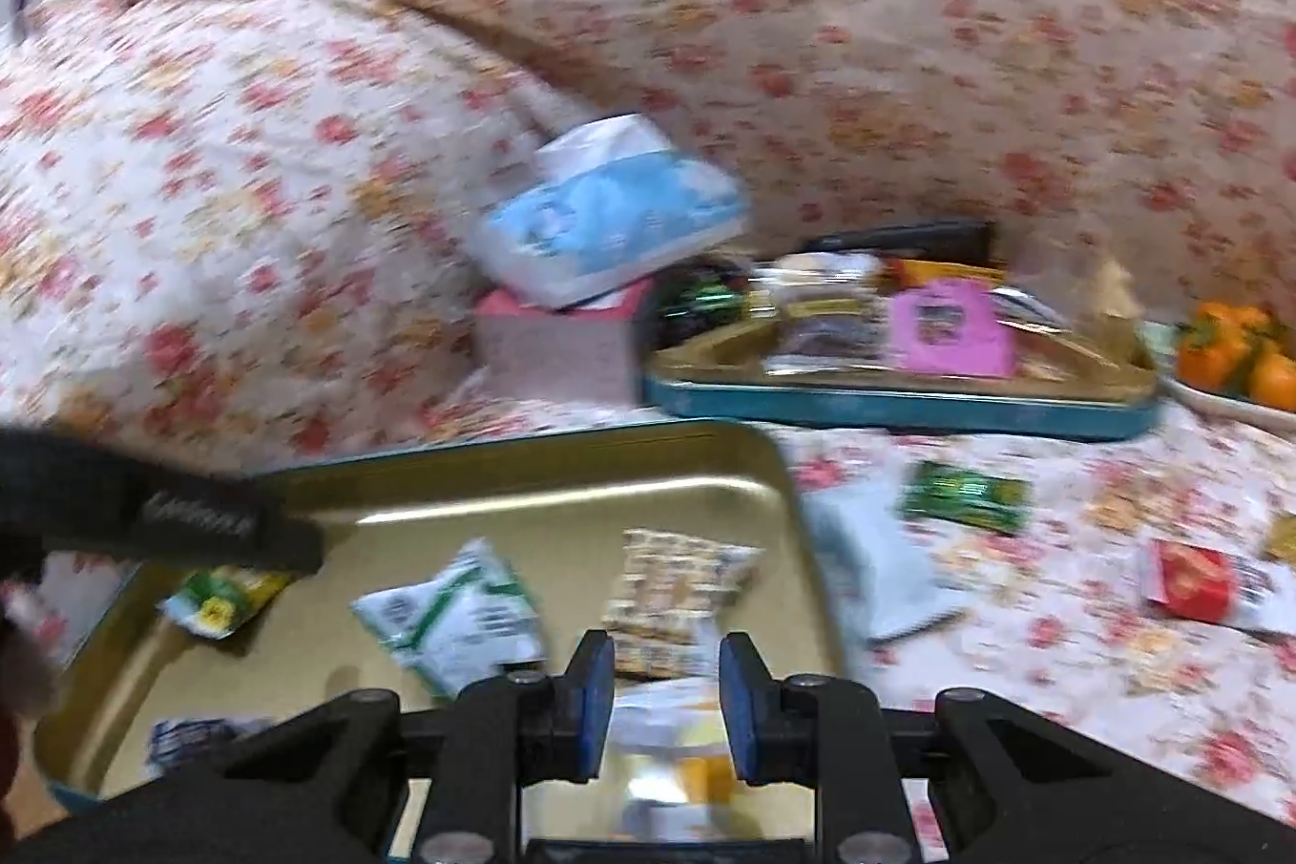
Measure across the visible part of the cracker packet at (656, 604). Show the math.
Real size ~ 4.2 cm
Edges: (612, 592), (722, 623)
Size in pixels = sqrt((722 - 612)**2 + (623 - 592)**2) = 114 px
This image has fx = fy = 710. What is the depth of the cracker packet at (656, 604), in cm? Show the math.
Distance = focal length * real size / size in pixels = 710 * 4.2 / 114 = 26.2 cm
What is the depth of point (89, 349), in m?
0.24
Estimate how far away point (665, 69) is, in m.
0.43
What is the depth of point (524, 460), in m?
0.33
